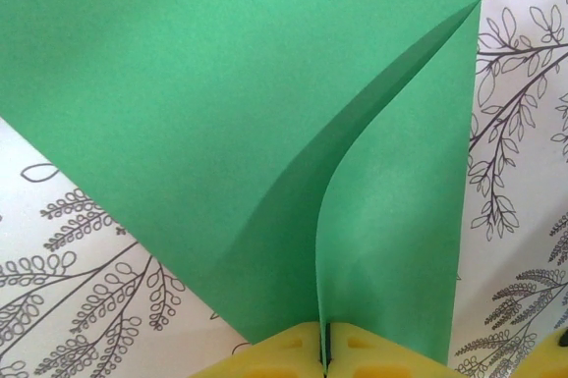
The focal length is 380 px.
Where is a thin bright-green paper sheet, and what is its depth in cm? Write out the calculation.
Position in the image: (265, 120)
Endpoints: (53, 162), (465, 162)
Size in pixels = 465 − 53 = 412 px
True size ≈ 9.3 cm
Distance = focal length × true size ÷ size in pixels = 380 × 9.3 ÷ 412 = 8.6 cm
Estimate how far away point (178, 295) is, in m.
0.085
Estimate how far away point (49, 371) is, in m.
0.080
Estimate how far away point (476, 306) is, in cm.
10.7
